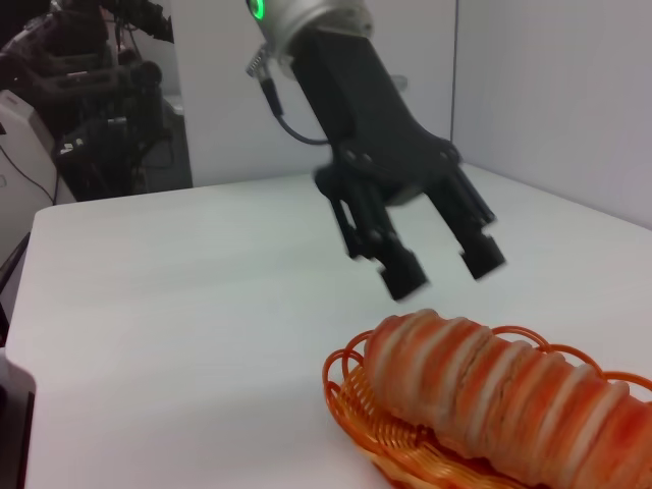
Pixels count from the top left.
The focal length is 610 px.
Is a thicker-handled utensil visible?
No

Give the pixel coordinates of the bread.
(489, 387)

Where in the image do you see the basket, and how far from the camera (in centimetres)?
(377, 429), 33.5 centimeters

